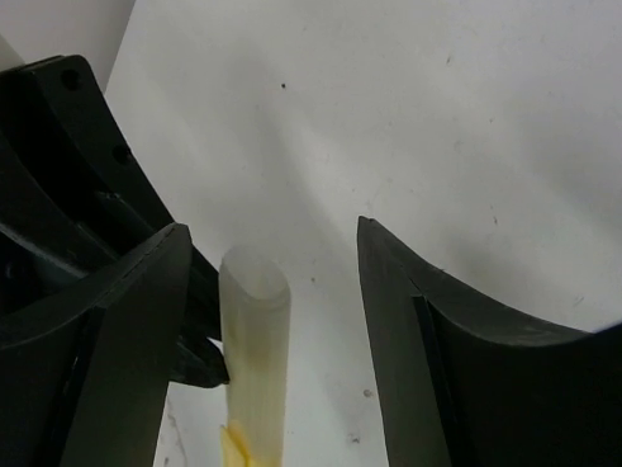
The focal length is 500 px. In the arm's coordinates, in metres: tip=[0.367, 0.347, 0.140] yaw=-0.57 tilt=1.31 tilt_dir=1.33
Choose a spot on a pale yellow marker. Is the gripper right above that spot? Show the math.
Pale yellow marker: pixel (253, 288)
Spot straight below the gripper: (478, 253)
Gap right in the image ≈ -0.001 m
Gap up in the image ≈ -0.017 m
Image right, in the arm's axes = (cos(yaw), sin(yaw)) = (cos(-0.57), sin(-0.57)) = (0.842, -0.540)
Image up, in the arm's axes = (-sin(yaw), cos(yaw)) = (0.540, 0.842)
Move = gap right * image right + gap up * image up = -0.001 * (0.842, -0.540) + (-0.017) * (0.540, 0.842) = (-0.010, -0.014) m
New position = tip + move = (0.367, 0.347) + (-0.010, -0.014) = (0.357, 0.333) m
Distance to move = sqrt((-0.010)^2 + (-0.014)^2) = 0.017 m
Lined up (within 0.02 m)? 0.017 < 0.02, so yes
